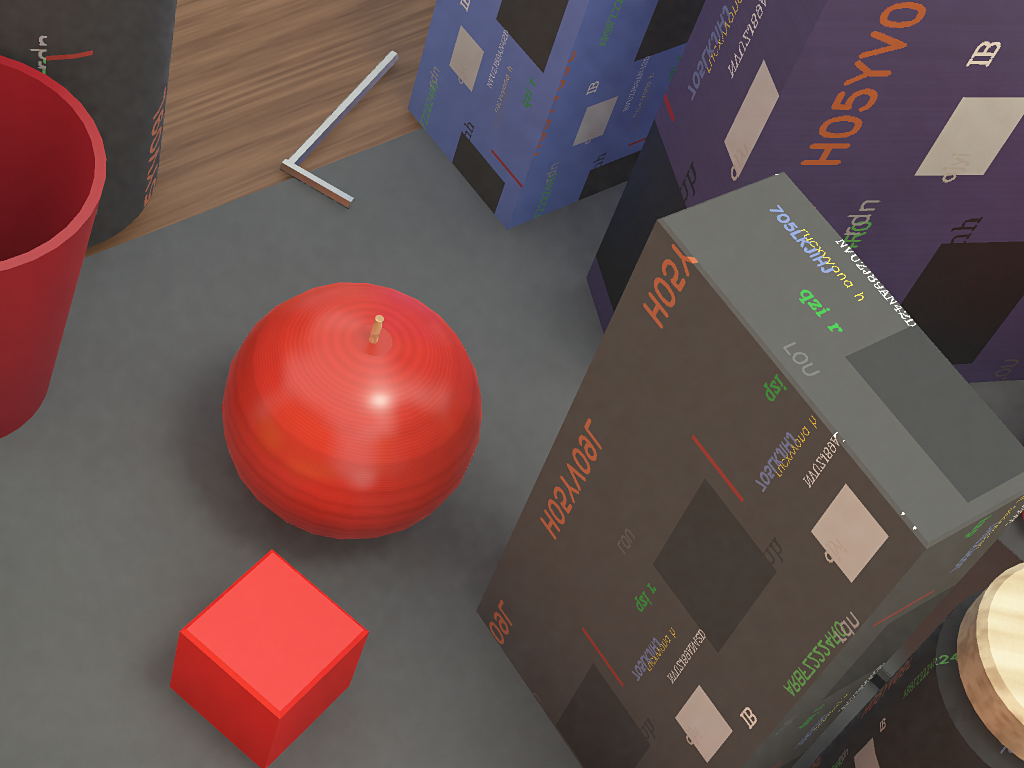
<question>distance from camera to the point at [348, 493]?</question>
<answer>The depth of the point at [348, 493] is 490 millimeters.</answer>
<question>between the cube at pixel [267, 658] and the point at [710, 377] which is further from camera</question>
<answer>Measured from the camera, the farther of the cube at pixel [267, 658] and the point at [710, 377] is the cube at pixel [267, 658].</answer>
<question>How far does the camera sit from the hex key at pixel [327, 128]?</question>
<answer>From the viewpoint of this photo, the hex key at pixel [327, 128] is 632 millimeters away.</answer>
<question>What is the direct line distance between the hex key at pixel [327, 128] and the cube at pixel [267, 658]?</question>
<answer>The actual distance between the hex key at pixel [327, 128] and the cube at pixel [267, 658] is close to 236 millimeters.</answer>
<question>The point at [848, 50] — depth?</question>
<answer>The scene depth at the point at [848, 50] is 468 millimeters.</answer>
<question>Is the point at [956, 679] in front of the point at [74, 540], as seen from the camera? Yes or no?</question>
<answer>Yes.</answer>
